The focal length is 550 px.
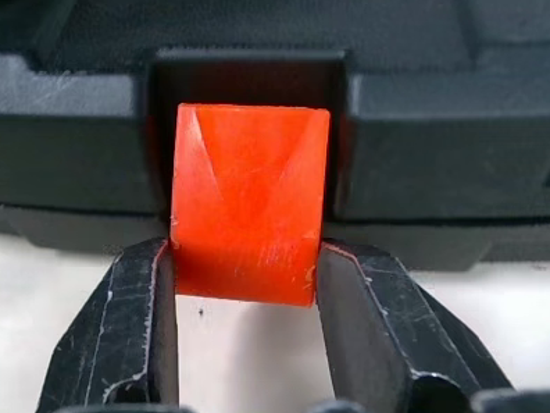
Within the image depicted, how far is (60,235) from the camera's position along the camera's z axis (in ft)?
0.405

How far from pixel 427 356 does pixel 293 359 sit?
5.5 centimetres

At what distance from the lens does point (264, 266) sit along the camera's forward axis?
105 millimetres

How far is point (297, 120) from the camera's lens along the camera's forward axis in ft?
0.328

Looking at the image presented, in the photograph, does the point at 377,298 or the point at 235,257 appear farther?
the point at 235,257

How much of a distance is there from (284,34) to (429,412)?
0.065 meters

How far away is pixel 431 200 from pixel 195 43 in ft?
0.167

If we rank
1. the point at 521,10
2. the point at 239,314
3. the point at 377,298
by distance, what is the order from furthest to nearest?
the point at 239,314, the point at 521,10, the point at 377,298

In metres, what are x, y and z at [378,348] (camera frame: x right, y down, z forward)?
(0.014, 0.019, 0.074)

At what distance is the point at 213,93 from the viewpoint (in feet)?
0.319

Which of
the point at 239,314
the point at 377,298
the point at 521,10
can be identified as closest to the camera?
the point at 377,298

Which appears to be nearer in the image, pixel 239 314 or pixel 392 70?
pixel 392 70

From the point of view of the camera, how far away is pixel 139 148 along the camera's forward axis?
0.094 metres

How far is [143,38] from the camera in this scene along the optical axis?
3.85 inches

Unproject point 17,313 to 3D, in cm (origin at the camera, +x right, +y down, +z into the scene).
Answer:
(-6.5, 2.7, 13.0)

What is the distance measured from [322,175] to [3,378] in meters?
0.088

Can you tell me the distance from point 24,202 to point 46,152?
20 millimetres

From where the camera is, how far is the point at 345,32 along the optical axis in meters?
0.098

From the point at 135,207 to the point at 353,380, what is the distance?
52 millimetres

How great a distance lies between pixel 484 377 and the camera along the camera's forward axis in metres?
0.067

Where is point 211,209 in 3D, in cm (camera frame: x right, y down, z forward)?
(-1.2, 0.0, 10.2)

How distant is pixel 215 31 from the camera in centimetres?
9.8
